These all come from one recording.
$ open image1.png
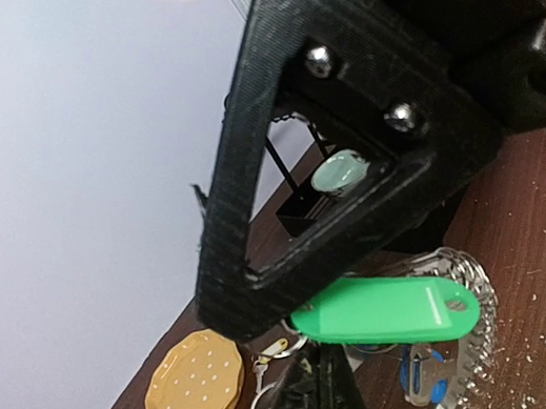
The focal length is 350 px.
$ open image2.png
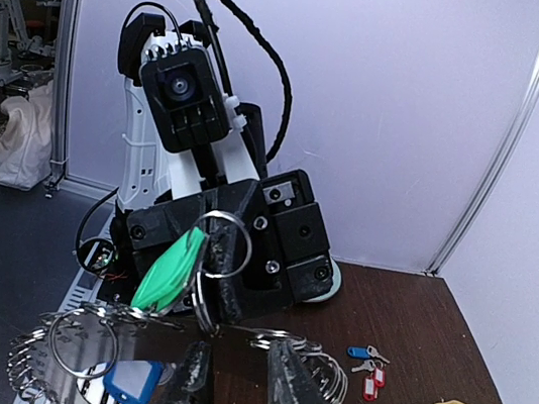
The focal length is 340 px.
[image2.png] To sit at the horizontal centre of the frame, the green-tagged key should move right.
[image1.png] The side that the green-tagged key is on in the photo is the right.
